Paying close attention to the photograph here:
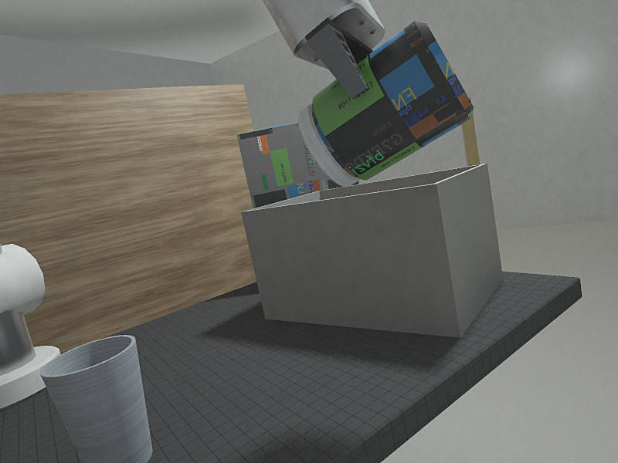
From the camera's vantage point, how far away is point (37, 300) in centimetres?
56.6

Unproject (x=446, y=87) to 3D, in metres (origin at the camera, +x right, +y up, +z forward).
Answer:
(0.094, 0.099, 0.277)

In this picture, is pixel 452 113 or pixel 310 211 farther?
pixel 310 211

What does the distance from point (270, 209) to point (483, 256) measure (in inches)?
11.46

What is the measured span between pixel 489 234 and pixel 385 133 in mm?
325

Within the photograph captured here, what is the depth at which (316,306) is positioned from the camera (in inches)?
21.95

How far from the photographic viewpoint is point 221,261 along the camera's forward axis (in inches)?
42.32

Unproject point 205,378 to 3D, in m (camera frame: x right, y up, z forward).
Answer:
(-0.120, -0.170, 0.468)

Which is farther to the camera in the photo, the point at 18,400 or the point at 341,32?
the point at 18,400

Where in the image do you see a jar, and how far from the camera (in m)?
(385, 110), 0.293 m

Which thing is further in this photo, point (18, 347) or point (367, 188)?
point (367, 188)

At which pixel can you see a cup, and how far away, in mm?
[102, 400], 305 mm

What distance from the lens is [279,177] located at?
749 millimetres

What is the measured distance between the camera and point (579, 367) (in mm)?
1454

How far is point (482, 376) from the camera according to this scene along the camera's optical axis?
0.405 metres

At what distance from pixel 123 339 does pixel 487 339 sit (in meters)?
0.358

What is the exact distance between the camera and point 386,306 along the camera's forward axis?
0.488 meters

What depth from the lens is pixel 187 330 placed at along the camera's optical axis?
0.648 m

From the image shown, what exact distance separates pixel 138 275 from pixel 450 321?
29.77 inches
